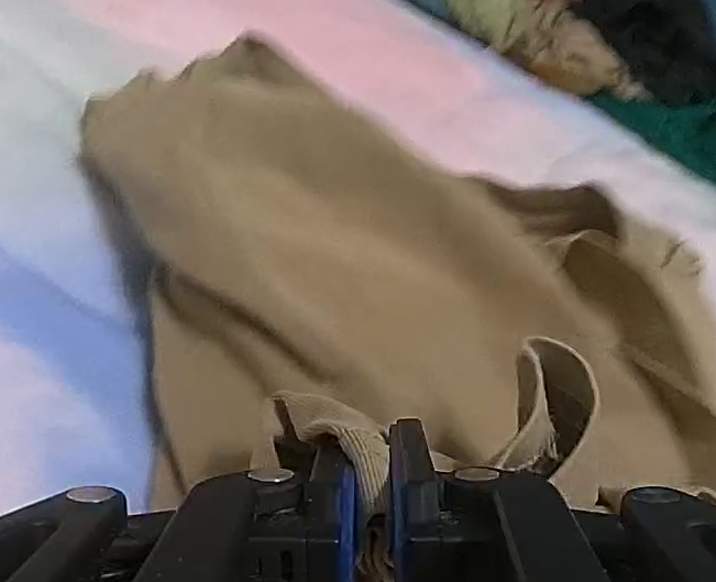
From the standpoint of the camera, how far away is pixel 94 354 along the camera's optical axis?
216 millimetres

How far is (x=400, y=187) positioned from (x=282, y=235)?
0.038m

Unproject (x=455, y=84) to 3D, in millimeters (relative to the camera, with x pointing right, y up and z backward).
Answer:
(62, 130, -503)

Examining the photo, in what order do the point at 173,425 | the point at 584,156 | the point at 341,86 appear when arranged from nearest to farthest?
the point at 173,425, the point at 341,86, the point at 584,156

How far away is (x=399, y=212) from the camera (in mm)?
230

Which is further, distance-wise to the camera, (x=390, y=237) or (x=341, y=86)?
(x=341, y=86)

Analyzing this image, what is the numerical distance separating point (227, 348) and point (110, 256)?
0.066 metres

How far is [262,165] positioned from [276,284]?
50 mm

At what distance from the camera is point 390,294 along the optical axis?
21.4 centimetres

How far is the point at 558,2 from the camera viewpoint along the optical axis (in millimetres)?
1263

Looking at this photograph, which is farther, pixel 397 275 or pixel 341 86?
pixel 341 86

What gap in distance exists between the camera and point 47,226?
0.242m

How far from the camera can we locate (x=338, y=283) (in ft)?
0.688

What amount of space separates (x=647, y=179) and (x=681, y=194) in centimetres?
3.7

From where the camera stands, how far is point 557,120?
55.3 centimetres

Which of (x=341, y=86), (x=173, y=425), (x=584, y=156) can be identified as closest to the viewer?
(x=173, y=425)

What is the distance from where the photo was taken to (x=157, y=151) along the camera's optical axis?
244mm

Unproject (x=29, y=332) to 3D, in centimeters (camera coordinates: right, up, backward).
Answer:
(-8.9, -1.2, -21.0)

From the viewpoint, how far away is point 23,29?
308 mm

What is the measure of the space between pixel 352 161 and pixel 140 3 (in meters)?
0.201

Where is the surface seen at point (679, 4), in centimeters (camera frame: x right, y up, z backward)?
(59.6, 52.4, -136.6)

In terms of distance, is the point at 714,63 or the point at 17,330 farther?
the point at 714,63

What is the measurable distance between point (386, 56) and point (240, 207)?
0.280 meters
